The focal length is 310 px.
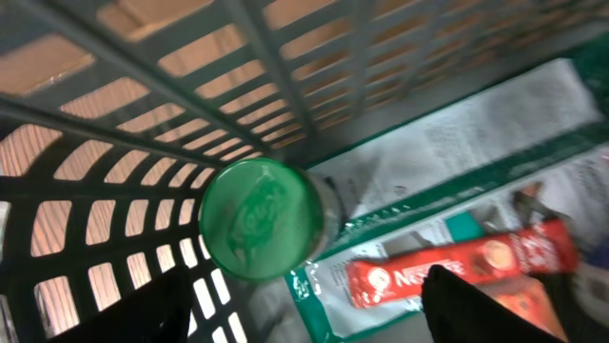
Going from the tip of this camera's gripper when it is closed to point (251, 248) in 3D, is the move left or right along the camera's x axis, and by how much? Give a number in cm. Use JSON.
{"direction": "left", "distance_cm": 2.8}

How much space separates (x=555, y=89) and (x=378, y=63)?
0.160 meters

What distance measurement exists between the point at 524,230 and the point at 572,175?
53 mm

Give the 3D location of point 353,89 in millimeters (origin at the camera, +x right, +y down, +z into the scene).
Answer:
(27, -48, 180)

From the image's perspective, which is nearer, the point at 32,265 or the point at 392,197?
the point at 32,265

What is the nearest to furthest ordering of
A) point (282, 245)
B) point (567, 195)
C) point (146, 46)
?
1. point (146, 46)
2. point (282, 245)
3. point (567, 195)

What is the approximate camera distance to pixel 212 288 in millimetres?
220

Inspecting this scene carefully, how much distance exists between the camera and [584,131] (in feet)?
0.724

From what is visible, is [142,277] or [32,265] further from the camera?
[142,277]

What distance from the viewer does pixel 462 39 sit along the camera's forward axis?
0.172m

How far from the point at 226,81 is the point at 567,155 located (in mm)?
242

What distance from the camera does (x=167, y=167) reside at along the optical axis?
17.2cm

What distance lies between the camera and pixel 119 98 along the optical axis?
101mm

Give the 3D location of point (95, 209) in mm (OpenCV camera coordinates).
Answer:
(-98, 17, 142)

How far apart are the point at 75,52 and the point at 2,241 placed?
8.0cm

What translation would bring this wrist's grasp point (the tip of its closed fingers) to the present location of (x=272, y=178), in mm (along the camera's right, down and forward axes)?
(-17, -30, 71)

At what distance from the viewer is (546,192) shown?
219 mm

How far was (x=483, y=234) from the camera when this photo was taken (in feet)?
0.721

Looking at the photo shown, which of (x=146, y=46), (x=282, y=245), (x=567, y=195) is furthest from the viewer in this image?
(x=567, y=195)

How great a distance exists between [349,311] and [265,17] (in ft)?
0.682

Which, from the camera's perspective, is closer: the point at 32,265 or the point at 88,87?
the point at 88,87

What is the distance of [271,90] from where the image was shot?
0.462 ft

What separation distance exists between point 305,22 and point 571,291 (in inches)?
9.88

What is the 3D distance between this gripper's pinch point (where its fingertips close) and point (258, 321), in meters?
0.164

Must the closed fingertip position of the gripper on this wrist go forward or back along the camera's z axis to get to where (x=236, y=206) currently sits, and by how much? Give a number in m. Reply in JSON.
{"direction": "forward", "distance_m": 0.072}

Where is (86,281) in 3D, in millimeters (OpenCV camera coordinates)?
(-98, 49, 136)

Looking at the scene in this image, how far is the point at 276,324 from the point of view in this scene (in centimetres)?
23.4
